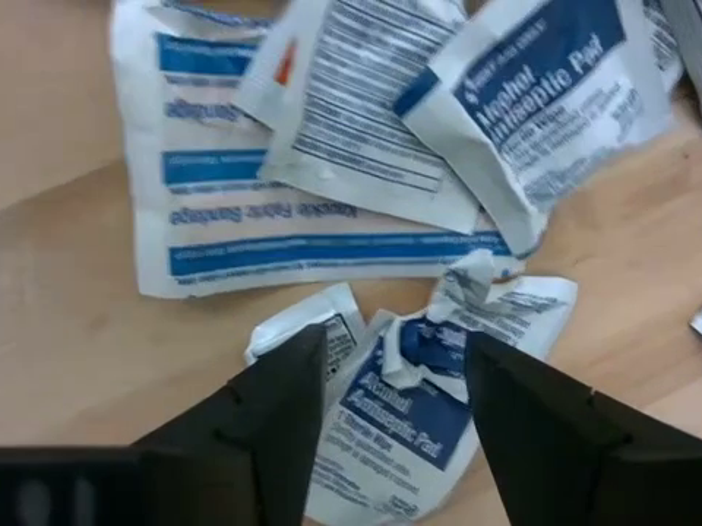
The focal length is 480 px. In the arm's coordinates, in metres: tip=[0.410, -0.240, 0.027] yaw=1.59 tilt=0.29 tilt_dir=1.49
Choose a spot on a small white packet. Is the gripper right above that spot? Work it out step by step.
Small white packet: pixel (329, 309)
Going straight down, the gripper lands at: (384, 339)
Gap right in the picture ≈ -0.012 m
Gap up in the picture ≈ 0.009 m
Picture right, in the arm's axes = (cos(yaw), sin(yaw)) = (cos(1.59), sin(1.59)) = (-0.019, 1.000)
Picture up, in the arm's axes = (-sin(yaw), cos(yaw)) = (-1.000, -0.019)
Move = gap right · picture right + gap up · picture up = -0.012 · (-0.019, 1.000) + 0.009 · (-1.000, -0.019) = (-0.009, -0.012) m
Target = tip + move = (0.410, -0.240) + (-0.009, -0.012) = (0.401, -0.252) m
Length of the move = √((-0.009)² + (-0.012)²) = 0.015 m
Lined up (within 0.02 m)? 0.015 < 0.02, so yes
